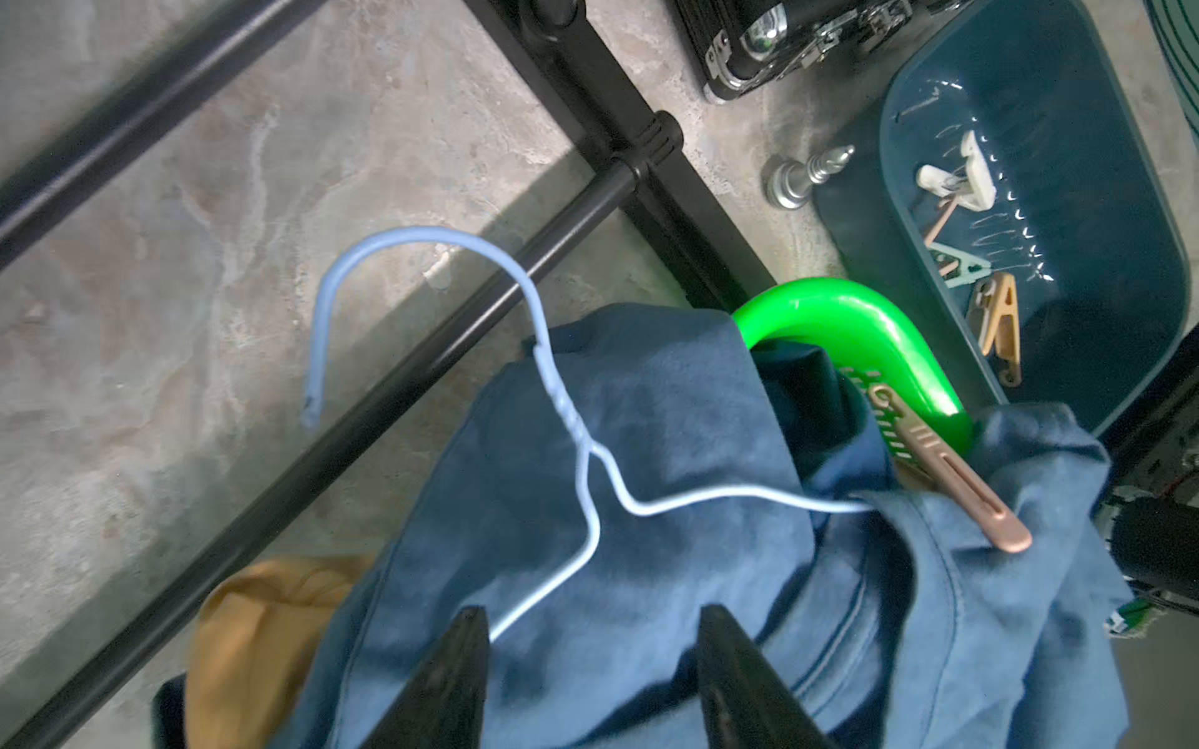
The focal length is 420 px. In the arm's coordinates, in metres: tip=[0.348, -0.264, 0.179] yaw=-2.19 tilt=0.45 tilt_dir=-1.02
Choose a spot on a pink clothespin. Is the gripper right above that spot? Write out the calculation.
Pink clothespin: pixel (961, 479)
Going straight down, the gripper lands at: (571, 552)
Error right in the image ≈ 0.166 m
Error up in the image ≈ 0.008 m
Image right, in the arm's axes = (cos(yaw), sin(yaw)) = (cos(-2.19), sin(-2.19)) = (-0.580, -0.814)
Image up, in the arm's axes = (-sin(yaw), cos(yaw)) = (0.814, -0.580)
Move = error right × image right + error up × image up = 0.166 × (-0.580, -0.814) + 0.008 × (0.814, -0.580) = (-0.090, -0.140) m
New position = tip + move = (0.348, -0.264) + (-0.090, -0.140) = (0.258, -0.404) m
Length of the move = √((-0.090)² + (-0.140)²) = 0.166 m
Lined up (within 0.02 m)? 0.166 ≥ 0.02, so no
